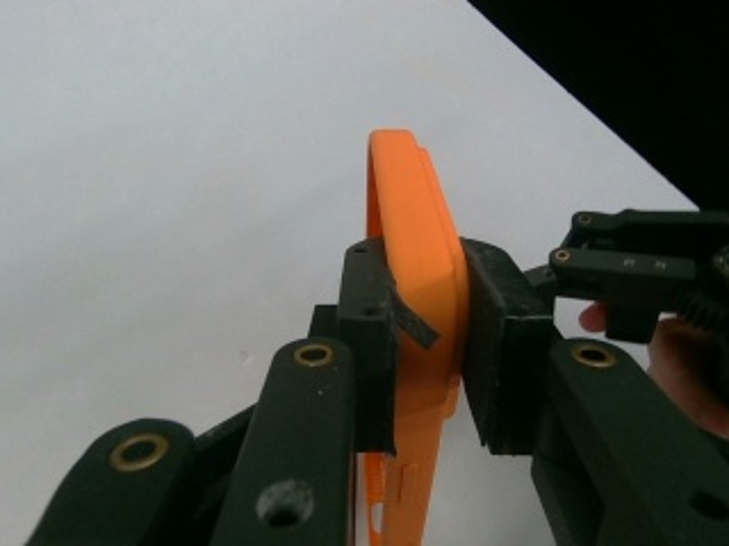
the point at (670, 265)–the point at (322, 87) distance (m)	0.249
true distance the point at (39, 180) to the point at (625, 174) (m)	0.434
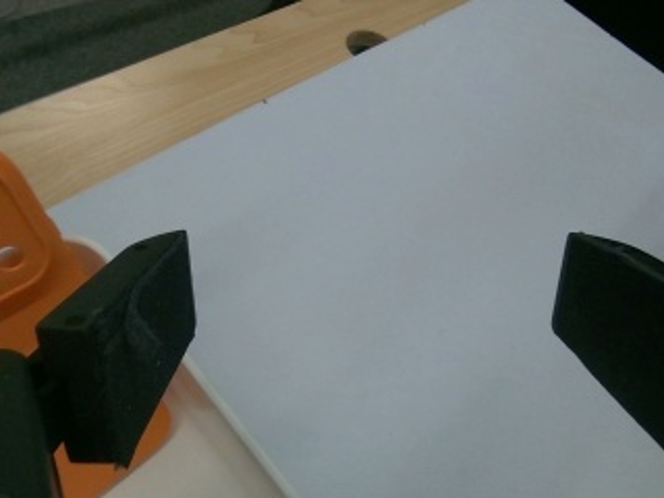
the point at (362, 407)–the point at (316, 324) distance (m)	0.053
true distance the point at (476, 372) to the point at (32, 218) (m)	0.241
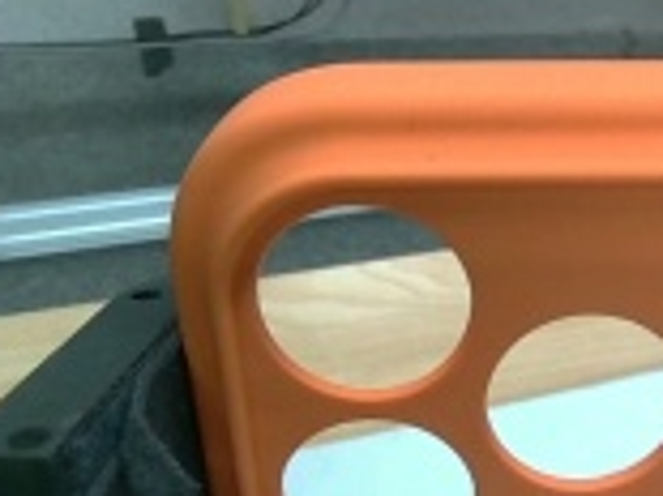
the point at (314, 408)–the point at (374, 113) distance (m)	0.023
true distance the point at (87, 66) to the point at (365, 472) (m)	1.277
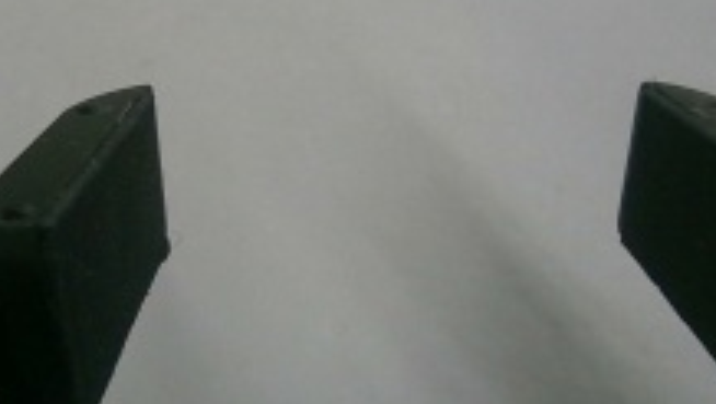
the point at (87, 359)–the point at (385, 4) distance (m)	0.135
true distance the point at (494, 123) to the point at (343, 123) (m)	0.036
